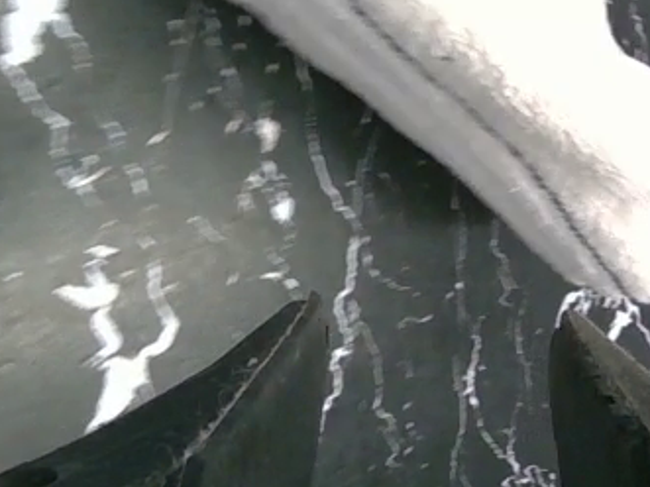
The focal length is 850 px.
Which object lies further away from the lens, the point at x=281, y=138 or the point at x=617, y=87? the point at x=281, y=138
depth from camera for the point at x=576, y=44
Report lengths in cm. approx. 19.6 cm
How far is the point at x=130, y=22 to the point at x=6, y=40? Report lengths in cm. approx. 2.9 cm
